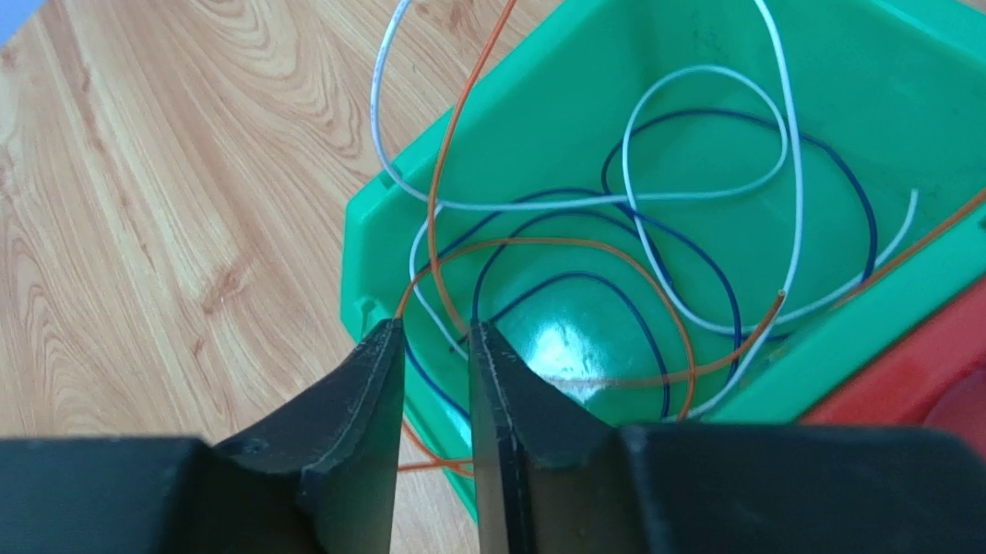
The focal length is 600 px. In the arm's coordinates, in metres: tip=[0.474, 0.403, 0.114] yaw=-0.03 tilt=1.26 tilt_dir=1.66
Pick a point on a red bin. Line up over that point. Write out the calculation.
Red bin: at (948, 368)
Going straight down, the gripper lands at: (516, 386)
Gap right in the picture ≈ 0.105 m
Gap up in the picture ≈ -0.014 m (as if seen from straight overhead; perspective puts the point's pixel above the landing spot)
Picture right, in the arm's axes = (cos(yaw), sin(yaw)) = (cos(-0.03), sin(-0.03)) = (1.000, -0.030)
Picture up, in the arm's axes = (-sin(yaw), cos(yaw)) = (0.030, 1.000)
Move = gap right × picture right + gap up × picture up = 0.105 × (1.000, -0.030) + (-0.014) × (0.030, 1.000) = (0.105, -0.017) m
Target = tip + move = (0.474, 0.403) + (0.105, -0.017) = (0.579, 0.386) m
Distance to move = √(0.105² + (-0.017)²) = 0.106 m
Lined up already (within 0.02 m)? 0.106 ≥ 0.02, so no
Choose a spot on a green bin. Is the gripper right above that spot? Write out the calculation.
Green bin: at (504, 90)
Going straight down, the gripper lands at: (516, 386)
Gap right in the picture ≈ 0.021 m (as if seen from straight overhead; perspective puts the point's pixel left of the landing spot)
Gap up in the picture ≈ 0.073 m
Picture right, in the arm's axes = (cos(yaw), sin(yaw)) = (cos(-0.03), sin(-0.03)) = (1.000, -0.030)
Picture up, in the arm's axes = (-sin(yaw), cos(yaw)) = (0.030, 1.000)
Move = gap right × picture right + gap up × picture up = 0.021 × (1.000, -0.030) + 0.073 × (0.030, 1.000) = (0.023, 0.072) m
Target = tip + move = (0.474, 0.403) + (0.023, 0.072) = (0.497, 0.475) m
Distance to move = √(0.023² + 0.072²) = 0.076 m
Lined up (within 0.02 m)? 0.076 ≥ 0.02, so no
